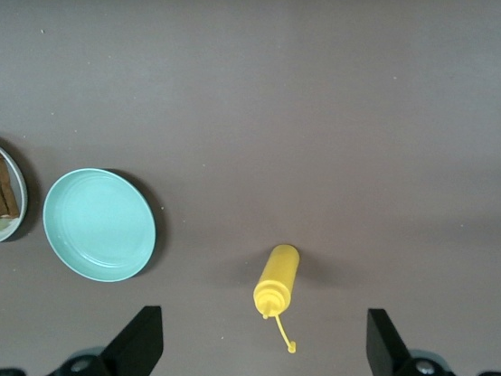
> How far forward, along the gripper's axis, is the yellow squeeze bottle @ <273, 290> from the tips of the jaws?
Something like 10.3 in.
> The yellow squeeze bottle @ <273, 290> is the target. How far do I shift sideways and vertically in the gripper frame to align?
It's 0.3 in to the left and 3.8 in down.
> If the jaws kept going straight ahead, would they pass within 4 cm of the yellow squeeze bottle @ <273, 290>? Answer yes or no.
no
